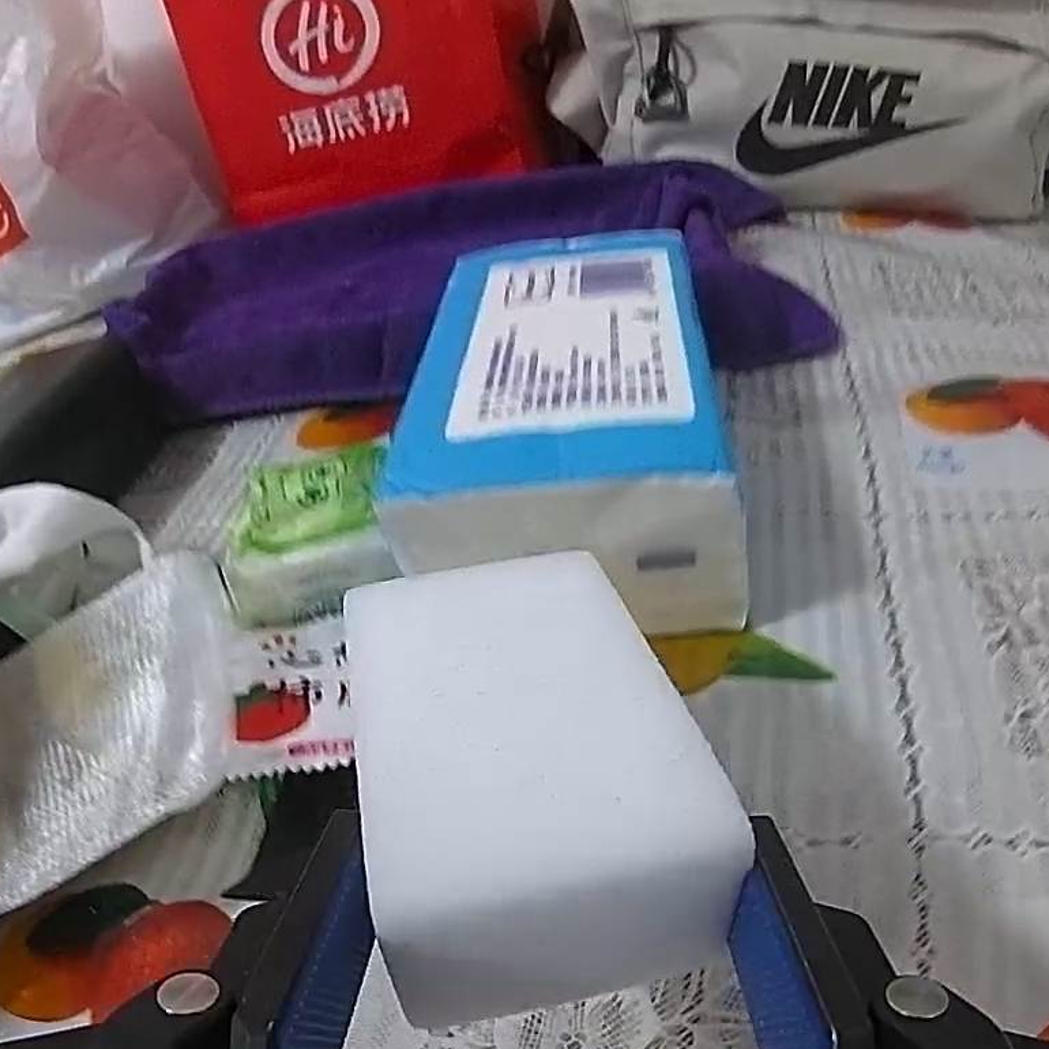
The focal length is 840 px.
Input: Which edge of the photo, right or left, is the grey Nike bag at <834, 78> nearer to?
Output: Right
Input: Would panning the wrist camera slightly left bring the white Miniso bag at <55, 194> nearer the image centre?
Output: Yes
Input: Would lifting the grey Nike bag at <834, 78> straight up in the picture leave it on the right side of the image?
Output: Yes
